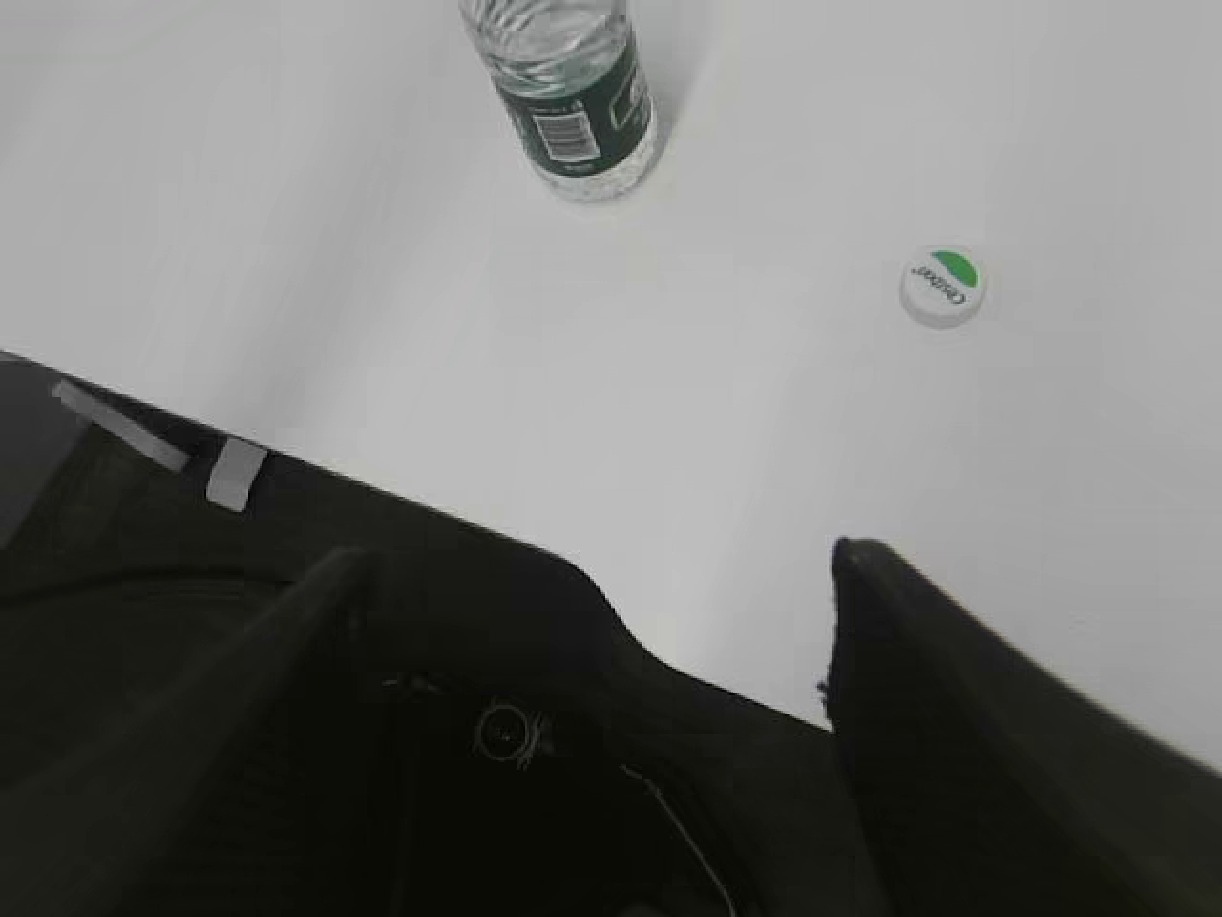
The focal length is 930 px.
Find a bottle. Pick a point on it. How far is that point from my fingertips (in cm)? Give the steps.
Where the fingertips would meet: pixel (606, 619), depth ≈ 12.1 cm
Bottle: pixel (562, 62), depth ≈ 33.1 cm
Ahead = object depth - fingertip depth = 33.1 - 12.1 = 21.0 cm
Right of the fingertips ≈ -1.7 cm
Down from the fingertips ≈ -15.2 cm
Straight-line distance = sqrt(ahead^2 + right^2 + down^2) = sqrt(21.0^2 + (-1.7)^2 + (-15.2)^2) = 26.0 cm
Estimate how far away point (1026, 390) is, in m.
0.359
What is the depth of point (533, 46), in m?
0.326
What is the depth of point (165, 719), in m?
0.081
